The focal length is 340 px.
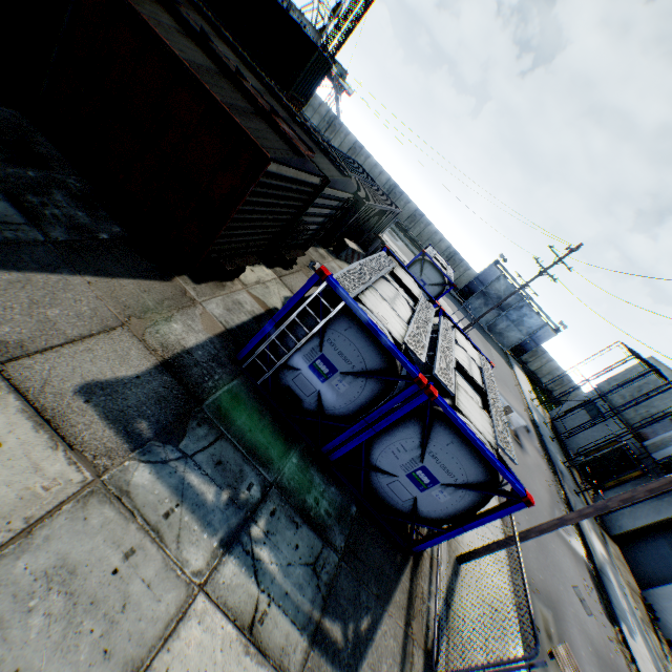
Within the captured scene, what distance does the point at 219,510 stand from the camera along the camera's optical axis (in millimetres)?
5270

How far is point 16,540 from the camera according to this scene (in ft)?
11.8

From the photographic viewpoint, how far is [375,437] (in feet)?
23.5

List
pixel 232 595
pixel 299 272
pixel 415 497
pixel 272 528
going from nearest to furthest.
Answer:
pixel 232 595
pixel 272 528
pixel 415 497
pixel 299 272

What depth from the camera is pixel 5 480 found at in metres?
3.81

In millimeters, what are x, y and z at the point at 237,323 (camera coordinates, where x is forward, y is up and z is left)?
(8453, 304, 2470)

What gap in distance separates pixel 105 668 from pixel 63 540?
4.50 feet

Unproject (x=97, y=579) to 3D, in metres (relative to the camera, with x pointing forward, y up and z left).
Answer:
(3.83, -2.77, 2.72)

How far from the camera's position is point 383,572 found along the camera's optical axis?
677 centimetres

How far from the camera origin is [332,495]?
23.3 feet

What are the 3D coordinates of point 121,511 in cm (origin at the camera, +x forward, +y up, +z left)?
(438, -229, 280)

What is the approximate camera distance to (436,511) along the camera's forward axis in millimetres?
7168

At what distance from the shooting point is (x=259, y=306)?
965 centimetres

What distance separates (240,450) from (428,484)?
3846 millimetres

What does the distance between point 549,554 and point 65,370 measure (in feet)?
56.7

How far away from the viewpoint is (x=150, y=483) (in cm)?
483

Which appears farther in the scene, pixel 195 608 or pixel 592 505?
pixel 592 505

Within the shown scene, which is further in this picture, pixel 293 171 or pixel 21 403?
pixel 293 171

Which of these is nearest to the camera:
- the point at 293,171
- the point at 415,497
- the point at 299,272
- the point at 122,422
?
the point at 122,422

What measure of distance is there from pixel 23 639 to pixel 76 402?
262 cm

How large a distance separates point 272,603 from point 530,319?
43839mm

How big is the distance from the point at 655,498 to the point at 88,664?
29.4 m

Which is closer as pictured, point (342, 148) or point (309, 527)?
point (309, 527)
